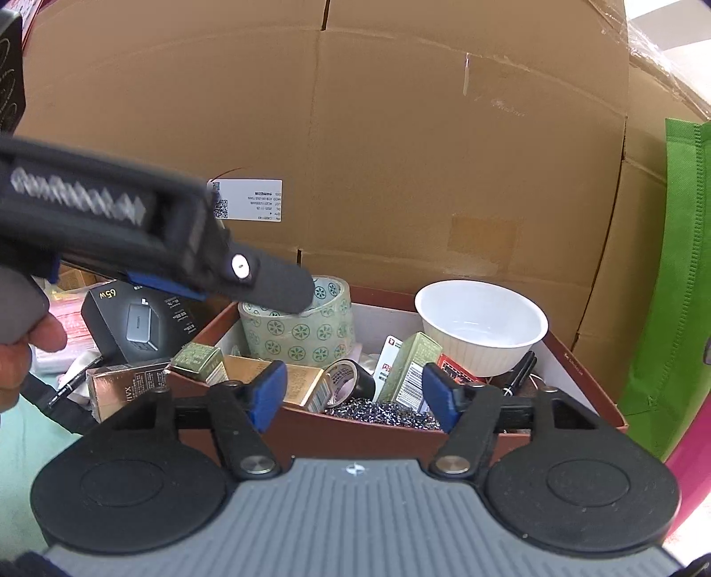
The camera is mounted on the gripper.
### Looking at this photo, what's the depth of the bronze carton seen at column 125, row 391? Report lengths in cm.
18.9 cm

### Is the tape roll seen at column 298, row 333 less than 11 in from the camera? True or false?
true

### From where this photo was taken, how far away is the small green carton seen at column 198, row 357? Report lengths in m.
0.154 m

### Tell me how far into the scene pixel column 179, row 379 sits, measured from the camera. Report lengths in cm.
14.3 cm

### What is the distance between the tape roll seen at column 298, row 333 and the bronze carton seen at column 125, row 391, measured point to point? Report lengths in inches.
5.5 in

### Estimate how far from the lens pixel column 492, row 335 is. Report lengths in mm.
257 mm

